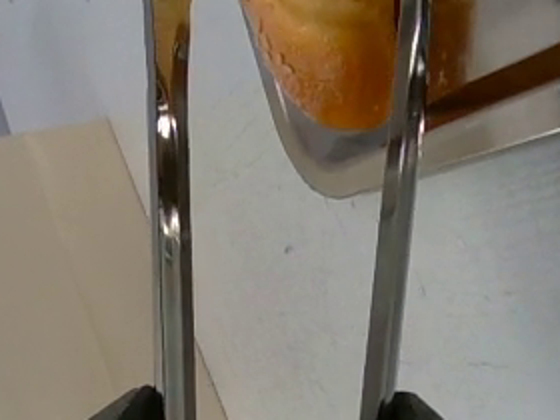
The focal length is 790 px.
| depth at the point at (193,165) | 42.0 cm |
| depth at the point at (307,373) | 35.2 cm |
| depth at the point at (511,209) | 20.5 cm |
